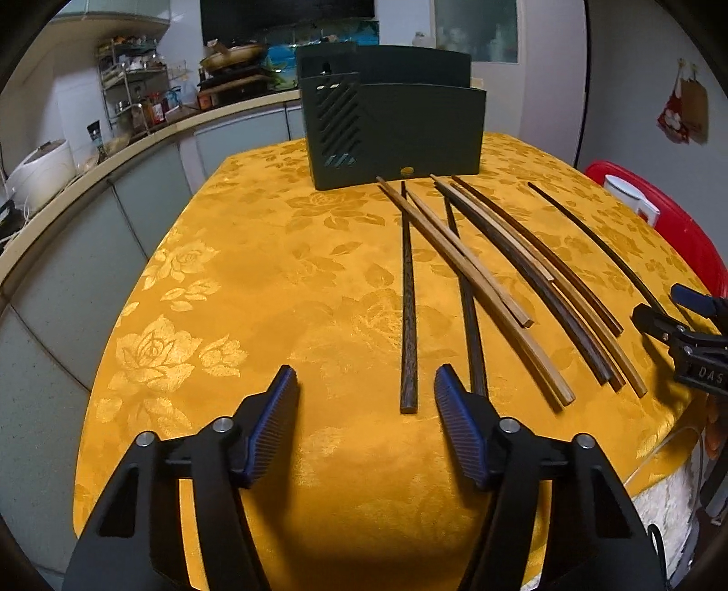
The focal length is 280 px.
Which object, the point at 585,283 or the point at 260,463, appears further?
the point at 585,283

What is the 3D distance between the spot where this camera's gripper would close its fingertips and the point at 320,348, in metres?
0.027

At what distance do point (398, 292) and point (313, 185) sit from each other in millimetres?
194

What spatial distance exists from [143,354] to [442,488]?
7.40 inches

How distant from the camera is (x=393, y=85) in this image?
21.5 centimetres

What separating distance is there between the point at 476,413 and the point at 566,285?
0.464 feet

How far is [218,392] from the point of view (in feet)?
0.409

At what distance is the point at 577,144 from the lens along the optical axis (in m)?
0.706

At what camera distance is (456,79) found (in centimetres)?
25.1

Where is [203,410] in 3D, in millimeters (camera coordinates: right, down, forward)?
(-80, 55, 117)

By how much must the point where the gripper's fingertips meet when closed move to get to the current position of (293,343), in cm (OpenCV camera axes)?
(-3.7, -1.2, 1.5)

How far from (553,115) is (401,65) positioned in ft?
2.699

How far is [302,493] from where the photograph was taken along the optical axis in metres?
0.091

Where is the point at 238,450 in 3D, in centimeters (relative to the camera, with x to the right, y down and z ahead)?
(-3.5, 4.2, 6.5)

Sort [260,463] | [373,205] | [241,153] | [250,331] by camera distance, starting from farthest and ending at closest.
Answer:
1. [241,153]
2. [373,205]
3. [250,331]
4. [260,463]

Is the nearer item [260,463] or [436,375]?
[260,463]

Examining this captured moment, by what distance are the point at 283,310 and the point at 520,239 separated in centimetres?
18.9

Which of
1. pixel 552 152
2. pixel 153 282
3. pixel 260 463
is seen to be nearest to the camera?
pixel 260 463

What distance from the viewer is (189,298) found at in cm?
17.6

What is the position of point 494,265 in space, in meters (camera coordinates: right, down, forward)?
(0.093, -0.026, 0.182)

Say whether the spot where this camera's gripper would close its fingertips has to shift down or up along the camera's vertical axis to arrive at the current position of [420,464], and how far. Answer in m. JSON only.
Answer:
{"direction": "down", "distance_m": 0.031}

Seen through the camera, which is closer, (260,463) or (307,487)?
(260,463)

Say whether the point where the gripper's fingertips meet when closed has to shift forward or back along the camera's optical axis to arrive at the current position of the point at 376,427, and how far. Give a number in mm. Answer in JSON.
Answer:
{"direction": "back", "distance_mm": 19}

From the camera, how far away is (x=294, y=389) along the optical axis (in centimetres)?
11.8

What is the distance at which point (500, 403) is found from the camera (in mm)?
113

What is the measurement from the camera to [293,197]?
28.1 centimetres

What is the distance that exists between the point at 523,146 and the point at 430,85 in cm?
37.3
